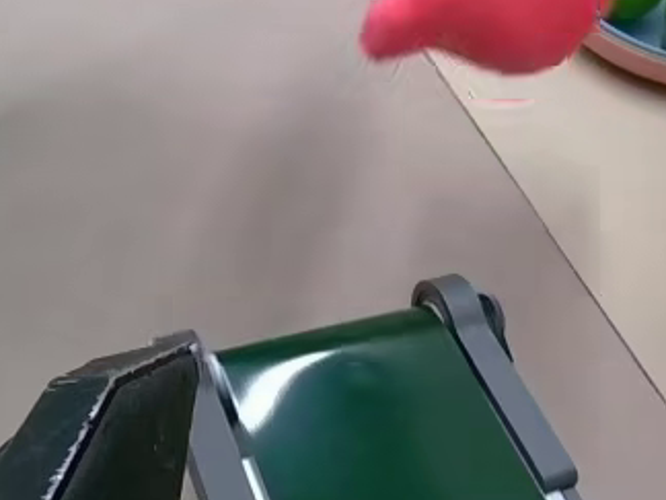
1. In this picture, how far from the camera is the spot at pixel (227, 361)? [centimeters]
26.4 centimeters.
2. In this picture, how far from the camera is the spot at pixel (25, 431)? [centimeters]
7.0 centimeters.
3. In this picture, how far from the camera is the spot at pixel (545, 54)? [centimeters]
28.4 centimeters.
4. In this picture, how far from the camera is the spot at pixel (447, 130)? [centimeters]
47.0 centimeters.
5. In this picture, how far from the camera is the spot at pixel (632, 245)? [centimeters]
41.8 centimeters.
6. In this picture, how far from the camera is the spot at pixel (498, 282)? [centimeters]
38.8 centimeters.
